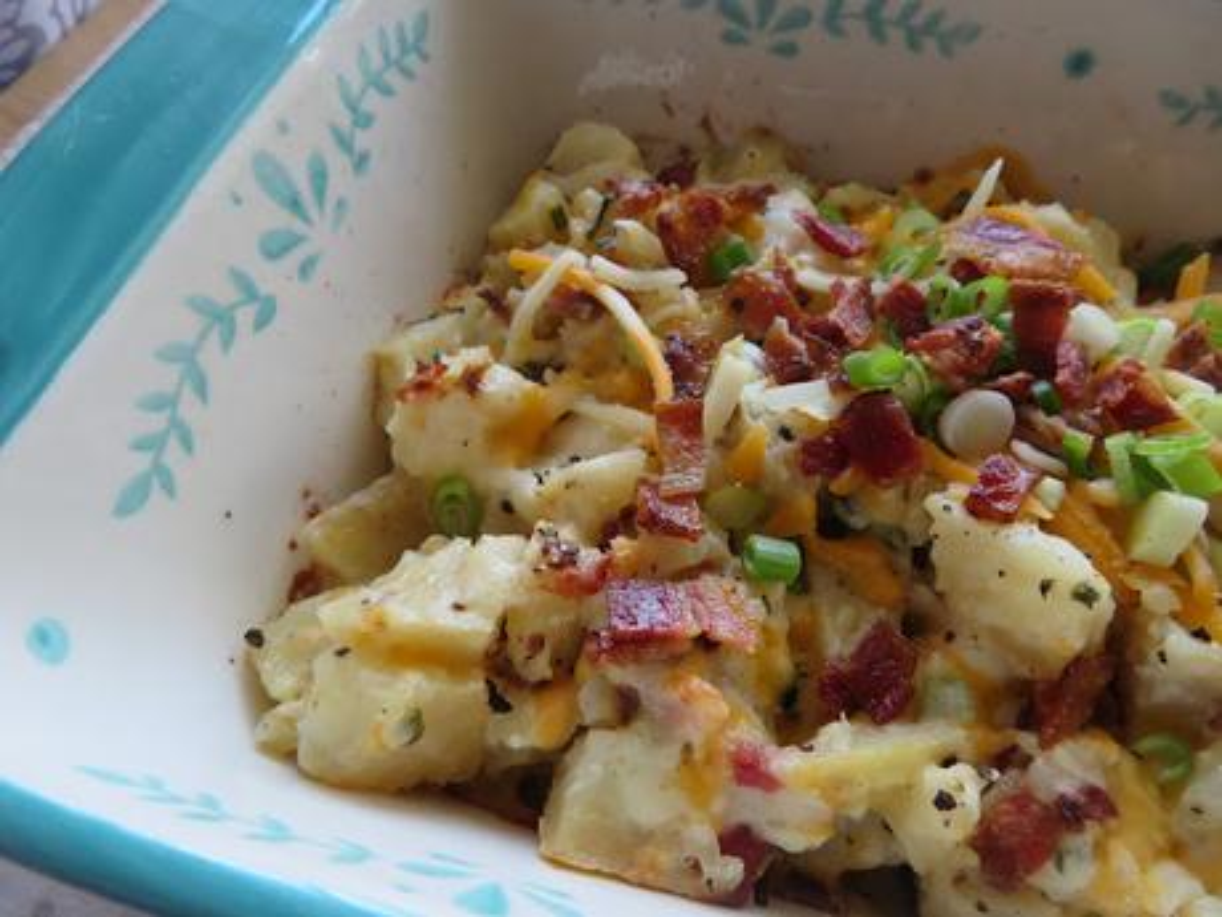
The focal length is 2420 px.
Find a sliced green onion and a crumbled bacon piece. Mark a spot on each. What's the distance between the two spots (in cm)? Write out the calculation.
Sliced green onion: pixel (1164, 527), depth ≈ 32.2 cm
Crumbled bacon piece: pixel (673, 617), depth ≈ 31.8 cm
Difference in the image plane ≈ 6.7 cm
Depth difference = 32.2 − 31.8 = 0.4 cm
Straight-line distance = √(difference in the image plane² + depth difference²) = √(6.7² + 0.4²) = 6.7 cm
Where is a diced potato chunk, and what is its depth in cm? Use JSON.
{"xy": [391, 724], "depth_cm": 31.5}
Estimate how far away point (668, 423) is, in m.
0.34
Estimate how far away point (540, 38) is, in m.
0.41
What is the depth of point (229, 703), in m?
0.33
